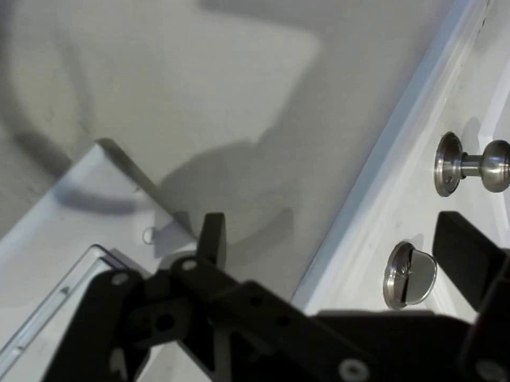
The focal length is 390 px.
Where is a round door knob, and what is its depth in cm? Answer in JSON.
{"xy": [497, 165], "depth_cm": 37.0}
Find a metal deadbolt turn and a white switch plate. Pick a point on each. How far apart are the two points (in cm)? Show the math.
Metal deadbolt turn: at (408, 276), depth ≈ 34.8 cm
White switch plate: at (51, 249), depth ≈ 13.1 cm
Difference across the image ≈ 21.0 cm
Depth difference = 34.8 - 13.1 = 21.7 cm
Distance = sqrt(difference across the image^2 + depth difference^2) = sqrt(21.0^2 + 21.7^2) = 30.2 cm
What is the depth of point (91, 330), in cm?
8.8
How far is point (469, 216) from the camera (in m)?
0.495
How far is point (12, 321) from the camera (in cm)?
12.4
